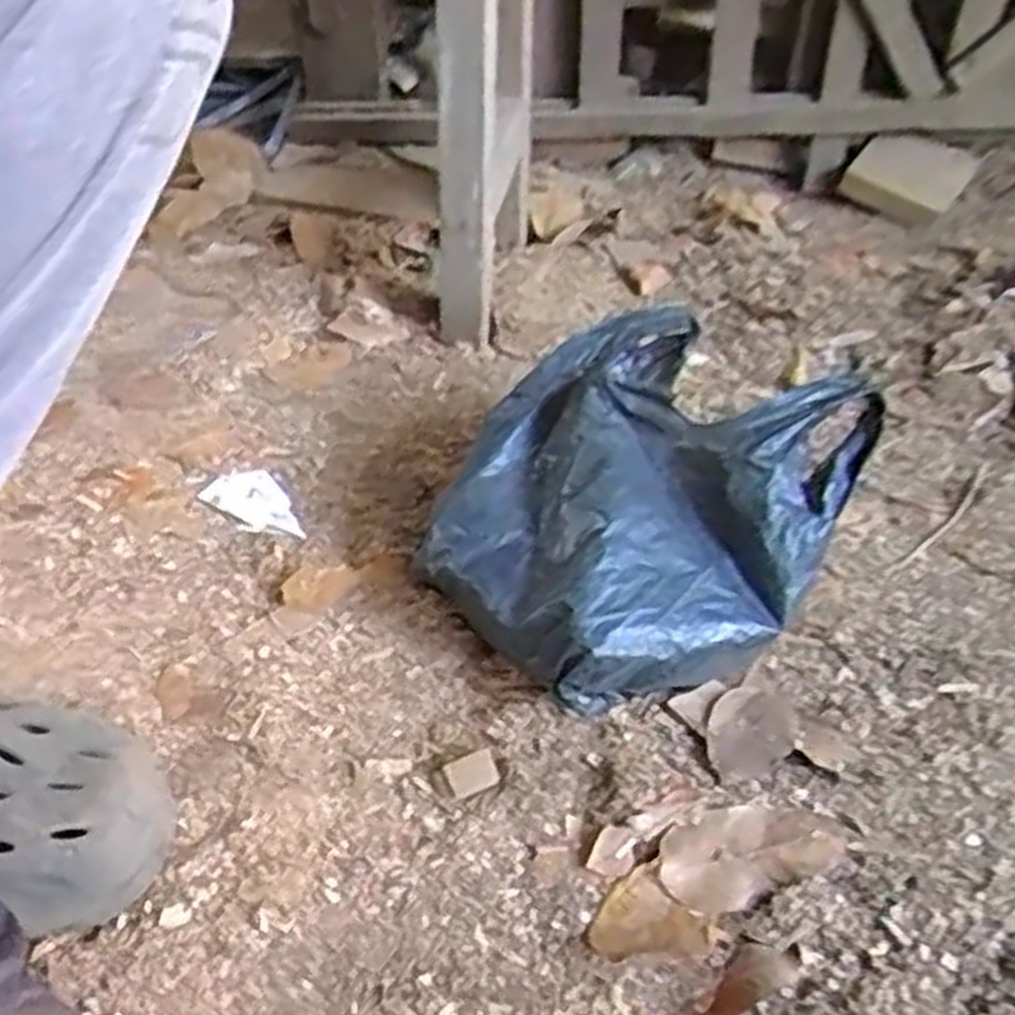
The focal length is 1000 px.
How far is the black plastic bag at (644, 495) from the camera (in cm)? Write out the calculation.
Opposite edges: (698, 321), (500, 655)
True size: about 23.2 cm
Size in the image = sqrt((698 - 500)^2 + (655 - 321)^2) = 388 px
Depth = focal length * true size / size in the image = 1000 * 23.2 / 388 = 59.8 cm
